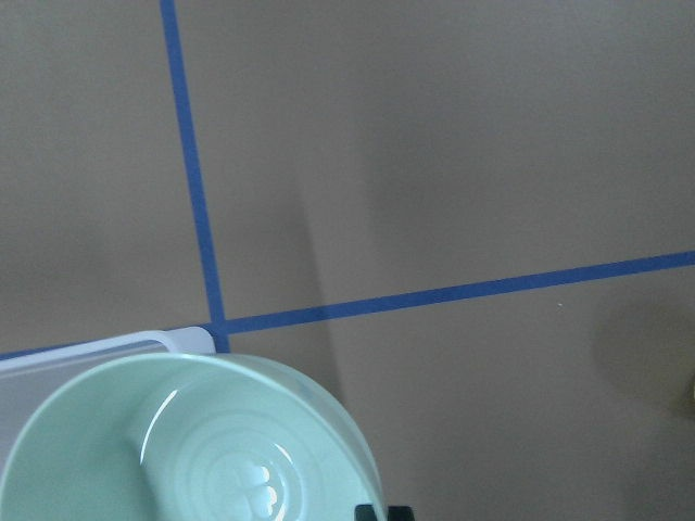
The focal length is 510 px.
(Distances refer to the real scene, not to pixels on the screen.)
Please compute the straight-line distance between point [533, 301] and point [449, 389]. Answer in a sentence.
In the real scene, point [533, 301] and point [449, 389] are separated by 87 millimeters, point to point.
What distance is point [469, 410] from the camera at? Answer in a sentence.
Looking through the camera, point [469, 410] is about 357 millimeters away.
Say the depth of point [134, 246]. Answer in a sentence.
Point [134, 246] appears at a camera distance of 350 millimeters.
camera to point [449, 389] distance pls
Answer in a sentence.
The camera sees point [449, 389] at a depth of 357 millimeters.
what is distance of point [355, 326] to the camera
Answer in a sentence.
From the lens, point [355, 326] is about 355 millimeters away.
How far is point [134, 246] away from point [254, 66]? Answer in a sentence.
The distance separating point [134, 246] and point [254, 66] is roughly 151 millimeters.
